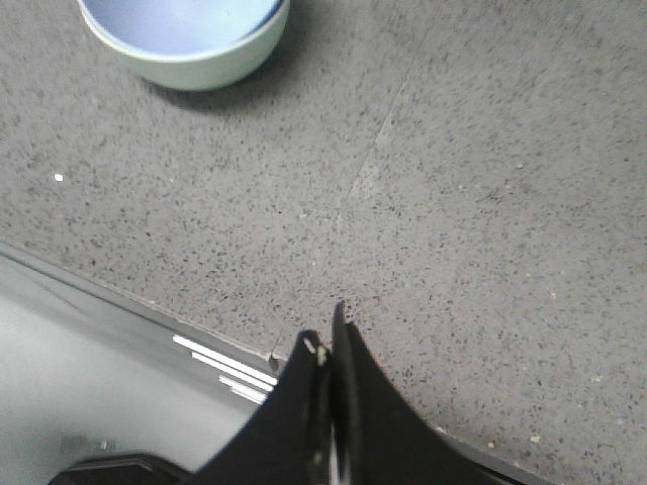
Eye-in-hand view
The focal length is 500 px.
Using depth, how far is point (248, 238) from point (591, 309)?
19.9 cm

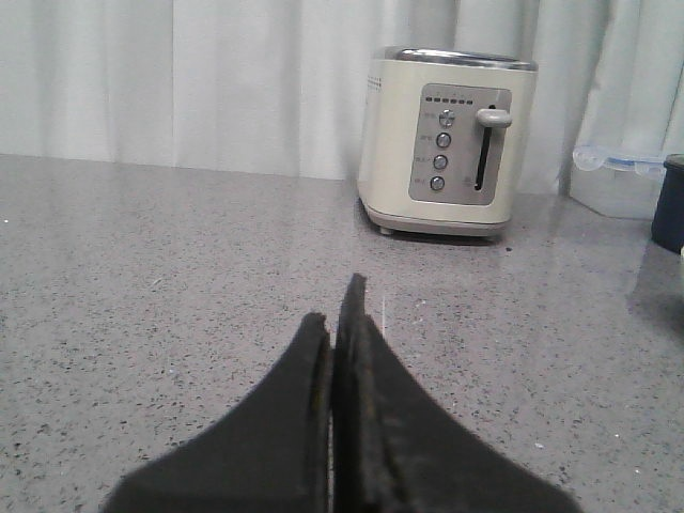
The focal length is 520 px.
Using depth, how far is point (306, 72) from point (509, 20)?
28.2 cm

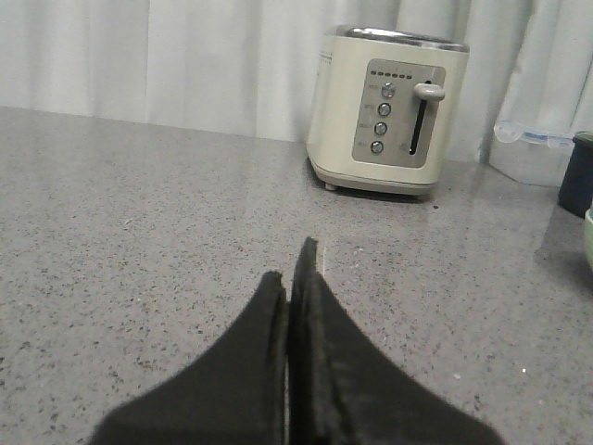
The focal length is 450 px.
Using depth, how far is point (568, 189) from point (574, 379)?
38.4 cm

